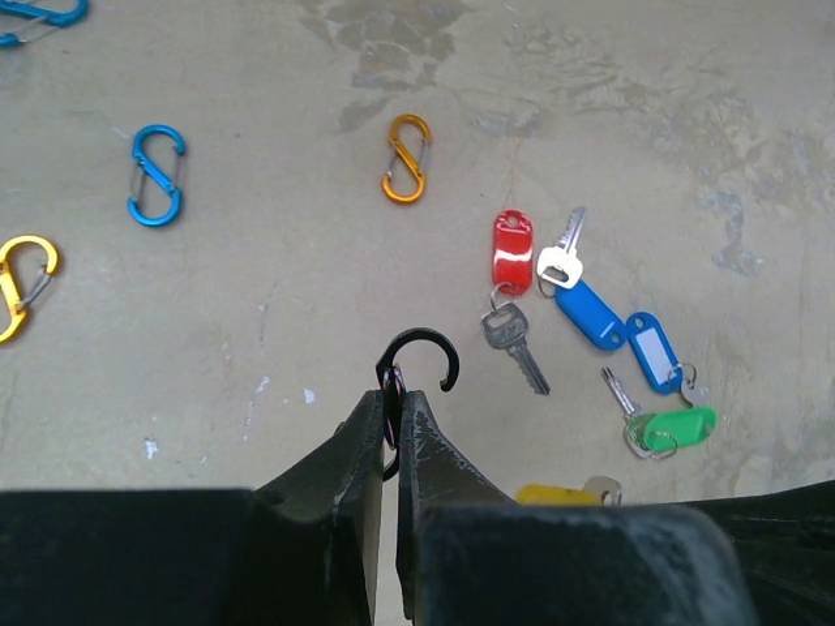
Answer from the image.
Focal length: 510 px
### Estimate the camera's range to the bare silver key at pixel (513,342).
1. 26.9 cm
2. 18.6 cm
1

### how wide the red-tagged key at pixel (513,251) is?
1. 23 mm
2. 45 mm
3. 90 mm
1

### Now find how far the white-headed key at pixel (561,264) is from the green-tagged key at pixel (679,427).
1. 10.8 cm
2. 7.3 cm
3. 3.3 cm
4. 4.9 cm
1

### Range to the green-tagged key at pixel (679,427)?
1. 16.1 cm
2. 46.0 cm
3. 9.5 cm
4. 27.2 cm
4

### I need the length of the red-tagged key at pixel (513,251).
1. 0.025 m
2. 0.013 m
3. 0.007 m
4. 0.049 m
4

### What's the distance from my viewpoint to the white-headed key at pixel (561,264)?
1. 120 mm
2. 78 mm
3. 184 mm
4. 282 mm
4

